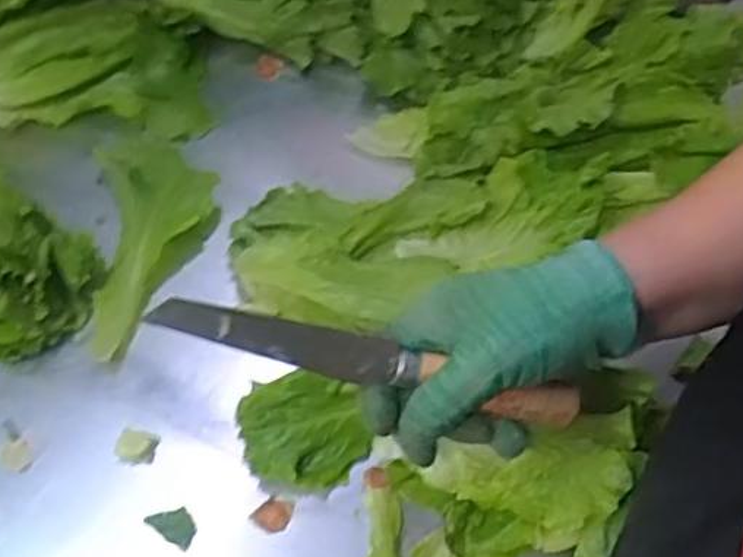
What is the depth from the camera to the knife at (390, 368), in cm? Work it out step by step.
Opposite edges: (151, 310), (579, 410)
Physical size across the view ≈ 19.9 cm
Size in pixels = √((579 - 151)² + (410 - 310)²) = 440 px
Focal length ≈ 840 px
Depth = focal length × physical size / size in pixels = 840 × 19.9 / 440 = 38.0 cm
